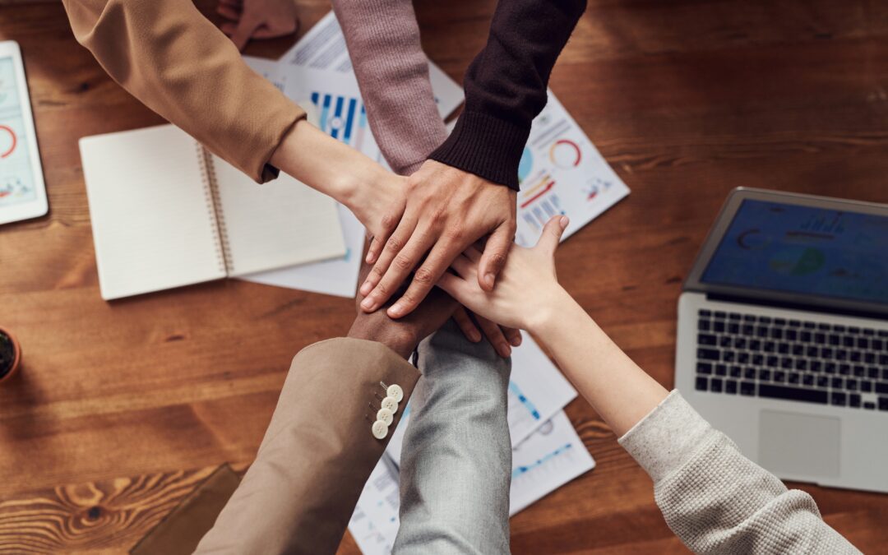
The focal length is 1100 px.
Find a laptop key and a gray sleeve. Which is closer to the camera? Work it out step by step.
Laptop key: pixel (792, 393), depth ≈ 133.0 cm
Gray sleeve: pixel (455, 450), depth ≈ 113.5 cm
Depths: 113.5 < 133.0
Closer to the camera: gray sleeve
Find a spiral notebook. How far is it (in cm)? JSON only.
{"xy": [193, 214], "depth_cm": 137.8}
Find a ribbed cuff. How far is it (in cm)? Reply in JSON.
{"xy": [485, 147], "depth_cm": 122.9}
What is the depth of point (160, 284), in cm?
135.6
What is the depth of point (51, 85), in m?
1.402
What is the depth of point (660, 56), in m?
1.448
